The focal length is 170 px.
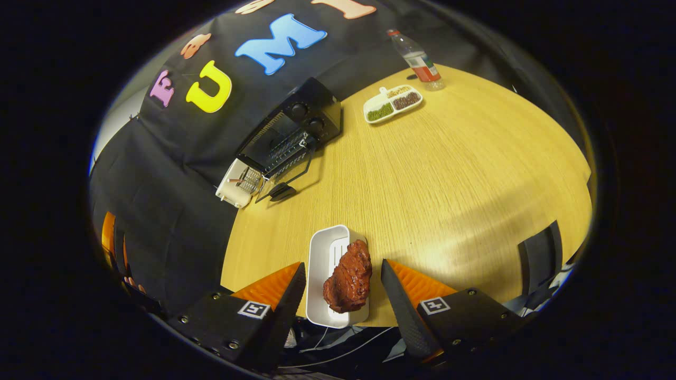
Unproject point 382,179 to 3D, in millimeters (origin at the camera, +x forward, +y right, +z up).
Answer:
(259, 65, 24)

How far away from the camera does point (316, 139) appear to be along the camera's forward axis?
435mm

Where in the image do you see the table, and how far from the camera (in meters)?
[454,169], 0.183 meters

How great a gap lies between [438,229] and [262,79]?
2.726 ft

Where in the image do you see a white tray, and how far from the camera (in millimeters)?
(325, 264), 222 millimeters

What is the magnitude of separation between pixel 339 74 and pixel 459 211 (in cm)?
66.8

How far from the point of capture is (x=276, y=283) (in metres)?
0.10

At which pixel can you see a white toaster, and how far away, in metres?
(235,187), 0.625 metres

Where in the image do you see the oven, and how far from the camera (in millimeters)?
(289, 138), 546 millimeters

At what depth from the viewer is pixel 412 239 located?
0.18 meters

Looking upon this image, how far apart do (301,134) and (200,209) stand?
3.846ft

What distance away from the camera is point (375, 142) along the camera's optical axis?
1.054 ft

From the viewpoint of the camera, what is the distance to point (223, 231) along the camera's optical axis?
1.12m

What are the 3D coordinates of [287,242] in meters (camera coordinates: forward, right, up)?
(0.339, -0.113, -0.120)

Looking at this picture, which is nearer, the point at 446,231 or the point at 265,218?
the point at 446,231

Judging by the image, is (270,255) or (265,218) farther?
(265,218)

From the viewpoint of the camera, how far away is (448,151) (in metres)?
0.20

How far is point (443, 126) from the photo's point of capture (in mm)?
226

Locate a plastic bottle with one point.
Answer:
(417, 55)

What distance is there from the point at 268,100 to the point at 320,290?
806 mm

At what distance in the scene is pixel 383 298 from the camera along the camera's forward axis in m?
0.15
